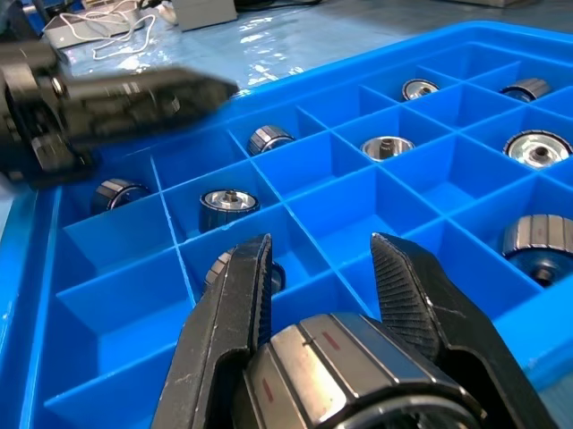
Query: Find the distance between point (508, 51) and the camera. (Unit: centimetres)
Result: 26.5 cm
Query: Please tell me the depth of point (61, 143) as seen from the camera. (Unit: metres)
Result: 0.144 m
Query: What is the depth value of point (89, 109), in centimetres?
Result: 14.0 cm
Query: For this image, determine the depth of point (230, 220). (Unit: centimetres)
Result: 19.0 cm
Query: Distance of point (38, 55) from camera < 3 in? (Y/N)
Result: N
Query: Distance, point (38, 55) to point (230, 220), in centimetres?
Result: 10.9 cm
